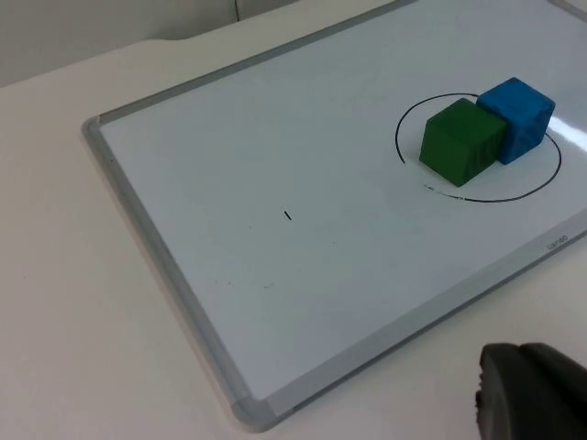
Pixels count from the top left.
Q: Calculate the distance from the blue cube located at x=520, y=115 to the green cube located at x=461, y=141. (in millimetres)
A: 62 millimetres
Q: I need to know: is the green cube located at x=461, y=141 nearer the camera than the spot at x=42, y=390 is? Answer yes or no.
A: no
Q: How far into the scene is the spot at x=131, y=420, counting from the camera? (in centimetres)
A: 39.4 centimetres
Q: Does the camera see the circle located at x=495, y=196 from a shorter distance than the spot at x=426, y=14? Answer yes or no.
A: yes
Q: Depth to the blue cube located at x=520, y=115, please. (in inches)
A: 19.5 inches
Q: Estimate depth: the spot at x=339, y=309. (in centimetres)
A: 44.1 centimetres
